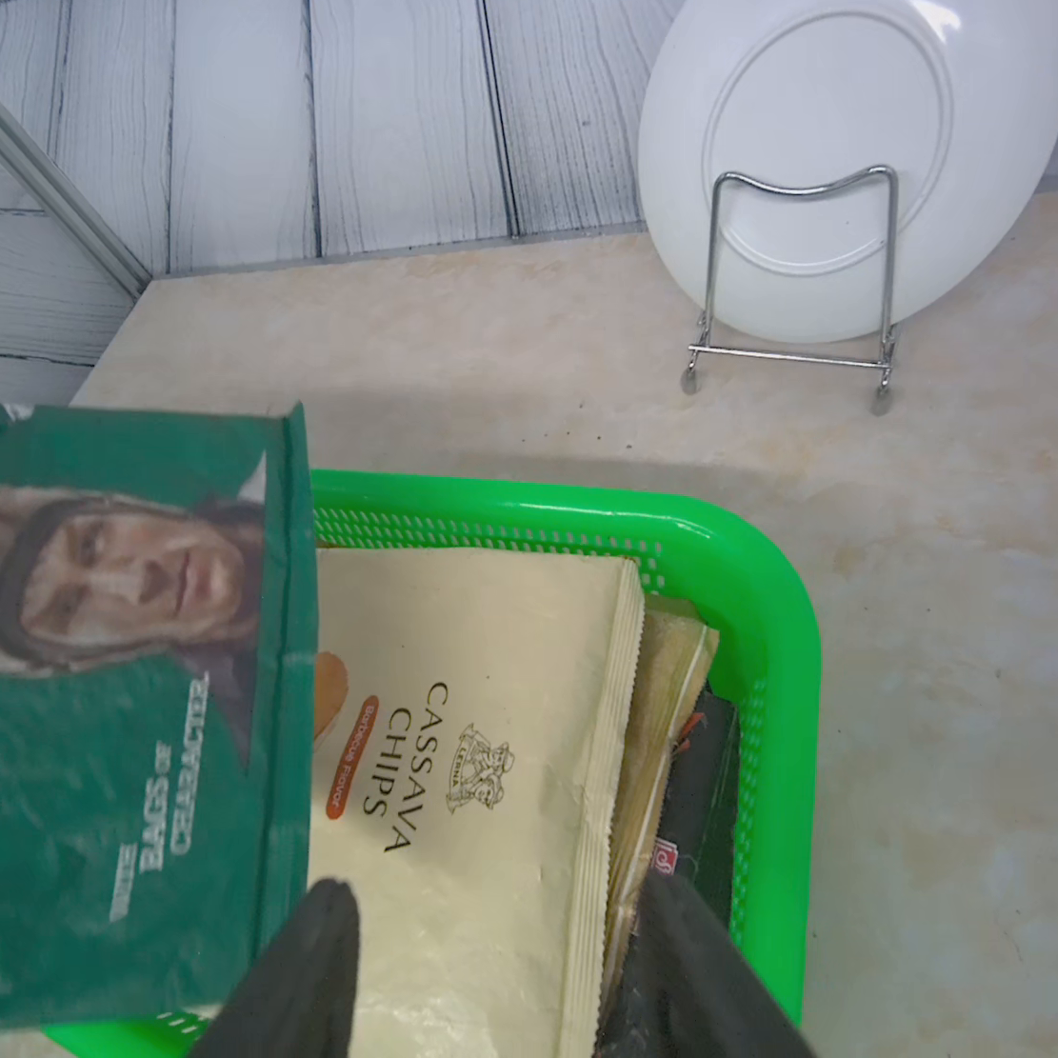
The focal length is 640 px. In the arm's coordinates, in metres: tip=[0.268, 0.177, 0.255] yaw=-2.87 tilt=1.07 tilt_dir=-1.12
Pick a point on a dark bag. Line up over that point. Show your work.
Dark bag: at (696, 788)
Where the gripper would land: (669, 945)
Error right in the picture ≈ 0.023 m
Error up in the picture ≈ 0.046 m
Picture right, in the arm's axes = (cos(yaw), sin(yaw)) = (cos(-2.87), sin(-2.87)) = (-0.963, -0.268)
Picture up, in the arm's axes = (-sin(yaw), cos(yaw)) = (0.268, -0.963)
Move = error right × picture right + error up × picture up = 0.023 × (-0.963, -0.268) + 0.046 × (0.268, -0.963) = (-0.010, -0.050) m
Goal = tip + move = (0.268, 0.177) + (-0.010, -0.050) = (0.258, 0.127) m
Distance to move = √((-0.010)² + (-0.050)²) = 0.051 m
Lined up to begin with (within 0.02 m)? 0.051 ≥ 0.02, so no
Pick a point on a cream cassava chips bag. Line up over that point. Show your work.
Cream cassava chips bag: at (489, 756)
Where the gripper would land: (669, 945)
Error right in the picture ≈ -0.053 m
Error up in the picture ≈ 0.056 m
Picture right, in the arm's axes = (cos(yaw), sin(yaw)) = (cos(-2.87), sin(-2.87)) = (-0.963, -0.268)
Picture up, in the arm's axes = (-sin(yaw), cos(yaw)) = (0.268, -0.963)
Move = error right × picture right + error up × picture up = -0.053 × (-0.963, -0.268) + 0.056 × (0.268, -0.963) = (0.066, -0.040) m
Goal = tip + move = (0.268, 0.177) + (0.066, -0.040) = (0.334, 0.137) m
Distance to move = √(0.066² + (-0.040)²) = 0.077 m
Lined up to begin with (within 0.02 m)? 0.077 ≥ 0.02, so no
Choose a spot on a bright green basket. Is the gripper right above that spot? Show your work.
Bright green basket: at (784, 608)
Where the gripper would land: (669, 945)
Error right in the picture ≈ 0.068 m
Error up in the picture ≈ 0.103 m
Picture right, in the arm's axes = (cos(yaw), sin(yaw)) = (cos(-2.87), sin(-2.87)) = (-0.963, -0.268)
Picture up, in the arm's axes = (-sin(yaw), cos(yaw)) = (0.268, -0.963)
Move = error right × picture right + error up × picture up = 0.068 × (-0.963, -0.268) + 0.103 × (0.268, -0.963) = (-0.038, -0.117) m
Goal = tip + move = (0.268, 0.177) + (-0.038, -0.117) = (0.230, 0.060) m
Distance to move = √((-0.038)² + (-0.117)²) = 0.123 m
Lined up (within 0.02 m)? 0.123 ≥ 0.02, so no
